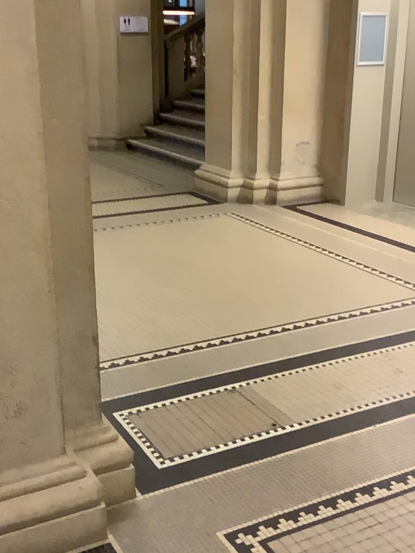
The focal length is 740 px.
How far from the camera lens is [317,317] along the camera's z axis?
430cm

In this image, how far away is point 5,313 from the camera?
7.04 feet

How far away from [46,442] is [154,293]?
92.6 inches

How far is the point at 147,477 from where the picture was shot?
8.92ft

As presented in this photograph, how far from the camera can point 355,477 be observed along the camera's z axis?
274 centimetres

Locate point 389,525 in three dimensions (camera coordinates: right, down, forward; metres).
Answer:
(0.61, 0.83, 2.47)

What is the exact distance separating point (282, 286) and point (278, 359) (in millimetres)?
1088

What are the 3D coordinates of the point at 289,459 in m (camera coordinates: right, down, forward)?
(0.32, 0.71, 2.87)

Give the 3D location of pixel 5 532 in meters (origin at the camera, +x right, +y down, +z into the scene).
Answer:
(-0.61, 0.78, 2.24)

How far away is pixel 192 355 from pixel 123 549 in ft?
4.97

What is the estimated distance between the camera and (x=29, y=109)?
2.09 m

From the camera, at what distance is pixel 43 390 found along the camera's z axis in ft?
7.47

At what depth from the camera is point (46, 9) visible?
2.09 meters

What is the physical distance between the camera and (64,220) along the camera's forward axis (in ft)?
7.45

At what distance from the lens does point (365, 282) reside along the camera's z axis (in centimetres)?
484
